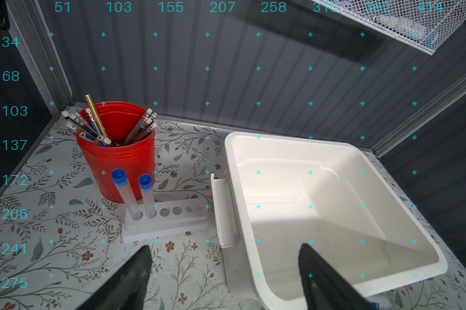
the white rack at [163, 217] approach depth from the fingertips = 6.5 inches
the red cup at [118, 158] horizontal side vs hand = Left
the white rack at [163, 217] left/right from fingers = 4.1 inches to the left
